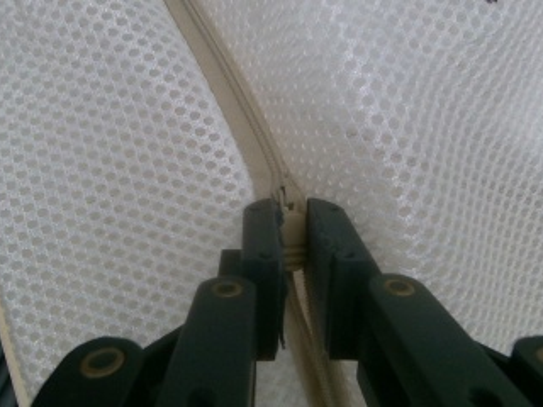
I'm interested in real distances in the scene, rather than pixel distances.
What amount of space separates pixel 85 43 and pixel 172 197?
0.048 m

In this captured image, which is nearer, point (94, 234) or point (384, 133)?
point (94, 234)

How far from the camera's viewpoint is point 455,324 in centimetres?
5.9

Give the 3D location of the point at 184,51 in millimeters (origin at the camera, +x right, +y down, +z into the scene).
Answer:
(-23, -41, 97)

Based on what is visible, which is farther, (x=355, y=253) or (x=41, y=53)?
(x=41, y=53)

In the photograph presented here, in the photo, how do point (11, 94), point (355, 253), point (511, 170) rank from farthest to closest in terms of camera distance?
point (511, 170) → point (11, 94) → point (355, 253)

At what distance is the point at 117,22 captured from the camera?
9.7 centimetres

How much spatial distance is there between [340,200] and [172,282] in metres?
0.048

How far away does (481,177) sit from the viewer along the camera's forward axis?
0.366 feet

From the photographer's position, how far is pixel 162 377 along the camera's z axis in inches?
2.39

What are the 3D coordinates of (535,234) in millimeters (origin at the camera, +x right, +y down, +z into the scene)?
(84, 10, 120)

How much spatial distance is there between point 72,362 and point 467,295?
10.1 centimetres

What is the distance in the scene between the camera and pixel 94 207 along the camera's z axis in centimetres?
9.4

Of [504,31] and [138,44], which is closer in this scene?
[138,44]

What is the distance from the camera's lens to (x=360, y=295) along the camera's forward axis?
0.237 feet

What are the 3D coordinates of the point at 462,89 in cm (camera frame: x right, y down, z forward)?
(6.4, -3.9, 12.7)

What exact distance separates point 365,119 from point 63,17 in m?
0.089

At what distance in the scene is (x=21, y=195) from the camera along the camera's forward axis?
0.095 meters

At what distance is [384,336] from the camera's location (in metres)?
0.061

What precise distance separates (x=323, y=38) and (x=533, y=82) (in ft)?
0.281

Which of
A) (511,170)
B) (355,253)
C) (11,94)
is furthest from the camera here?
(511,170)

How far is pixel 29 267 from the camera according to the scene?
0.094 metres

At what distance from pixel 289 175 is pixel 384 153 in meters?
0.033
